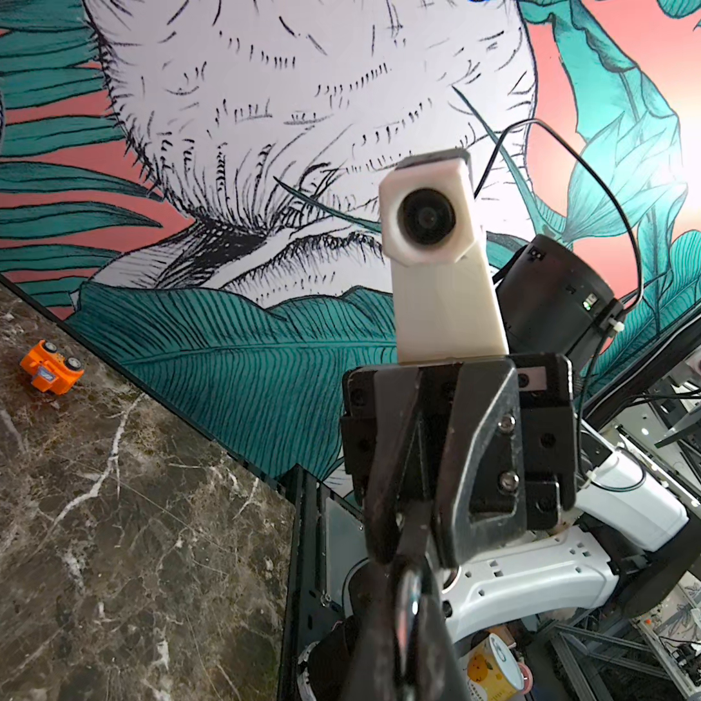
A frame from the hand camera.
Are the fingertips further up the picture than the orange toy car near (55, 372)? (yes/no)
no
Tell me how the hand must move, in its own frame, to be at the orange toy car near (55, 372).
left by 31.0 centimeters, down by 8.8 centimeters, forward by 29.5 centimeters
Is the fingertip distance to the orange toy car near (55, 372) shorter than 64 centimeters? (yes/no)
yes
